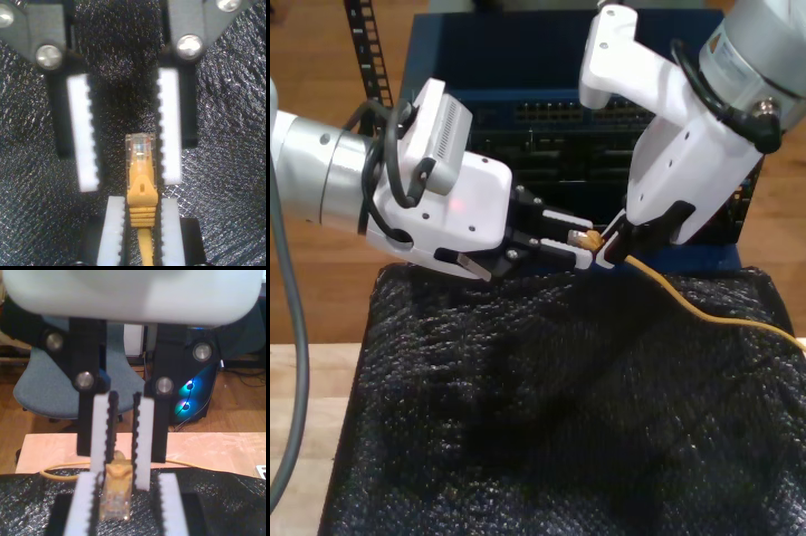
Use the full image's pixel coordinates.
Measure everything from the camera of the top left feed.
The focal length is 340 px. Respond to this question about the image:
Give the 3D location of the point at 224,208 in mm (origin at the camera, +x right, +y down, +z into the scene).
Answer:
(115, 95, 425)

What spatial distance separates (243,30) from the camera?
440mm

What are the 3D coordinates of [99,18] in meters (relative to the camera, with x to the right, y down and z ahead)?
(-0.045, -0.152, 0.451)

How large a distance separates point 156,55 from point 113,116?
9.9 cm

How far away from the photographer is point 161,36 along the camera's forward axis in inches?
17.62

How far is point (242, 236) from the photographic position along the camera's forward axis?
420 mm

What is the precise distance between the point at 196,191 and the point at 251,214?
0.074m

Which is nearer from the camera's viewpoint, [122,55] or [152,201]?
[152,201]

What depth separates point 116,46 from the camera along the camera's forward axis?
44.8cm

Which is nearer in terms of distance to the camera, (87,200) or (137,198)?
(137,198)

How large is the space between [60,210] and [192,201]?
168mm

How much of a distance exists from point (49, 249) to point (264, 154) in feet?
1.034

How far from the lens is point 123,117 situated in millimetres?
441

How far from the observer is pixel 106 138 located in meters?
0.439

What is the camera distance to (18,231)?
17.16 inches

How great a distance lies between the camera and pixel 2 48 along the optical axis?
17.86 inches
